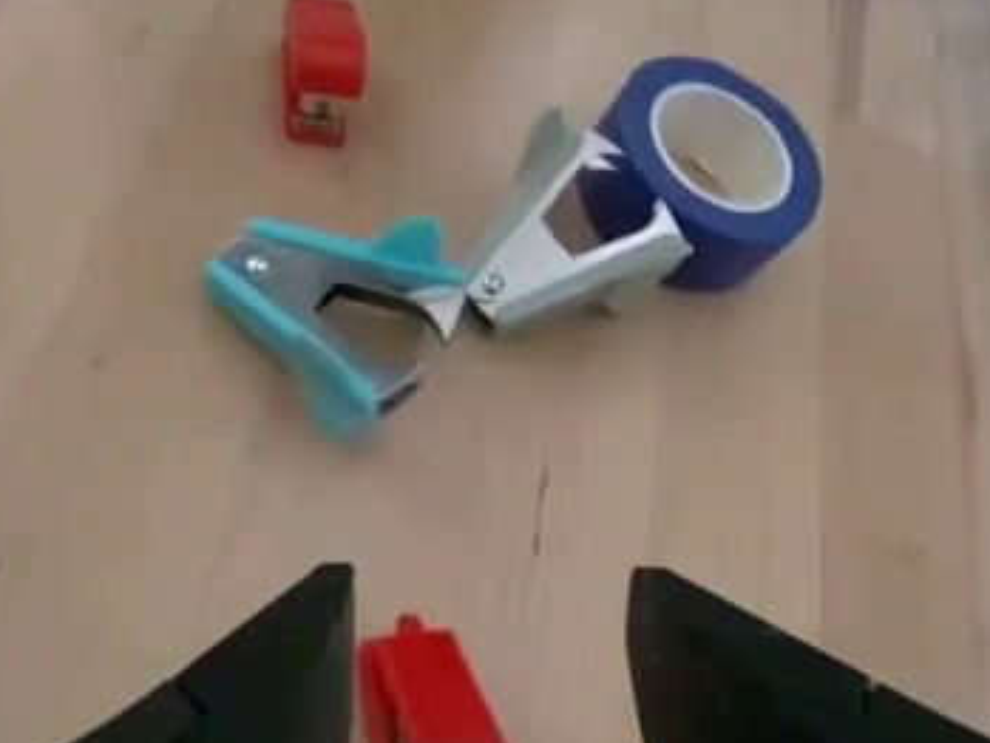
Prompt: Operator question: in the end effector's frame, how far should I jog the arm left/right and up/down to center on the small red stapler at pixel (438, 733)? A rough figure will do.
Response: To center the small red stapler at pixel (438, 733) on the tool axis, the gripper moves 1 cm to the left and 5 cm down.

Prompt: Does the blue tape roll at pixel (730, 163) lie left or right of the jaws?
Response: Easy: right.

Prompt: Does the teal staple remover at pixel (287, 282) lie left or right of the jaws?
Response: Easy: left.

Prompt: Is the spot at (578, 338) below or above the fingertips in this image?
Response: In the image, the spot at (578, 338) is above the fingertips.

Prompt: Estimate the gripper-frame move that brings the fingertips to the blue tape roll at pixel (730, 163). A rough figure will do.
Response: Using the gripper's own axes, the move from the fingertips to the blue tape roll at pixel (730, 163) is 7 cm to the right, 4 cm up and 16 cm forward.

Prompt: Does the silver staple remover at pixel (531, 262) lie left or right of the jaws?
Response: Easy: right.

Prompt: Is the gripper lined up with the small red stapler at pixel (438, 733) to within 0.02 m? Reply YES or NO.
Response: NO

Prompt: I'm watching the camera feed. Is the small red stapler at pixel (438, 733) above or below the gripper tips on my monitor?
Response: The small red stapler at pixel (438, 733) appears below the gripper tips in the picture.

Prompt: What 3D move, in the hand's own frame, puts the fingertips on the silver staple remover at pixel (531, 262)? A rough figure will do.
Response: Go 2 cm to the right, 2 cm up and 13 cm forward.

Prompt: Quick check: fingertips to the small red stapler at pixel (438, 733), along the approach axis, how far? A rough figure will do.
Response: Roughly 4 cm ahead of the tips.

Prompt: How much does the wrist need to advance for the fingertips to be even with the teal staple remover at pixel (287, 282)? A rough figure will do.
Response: It's 10 cm.

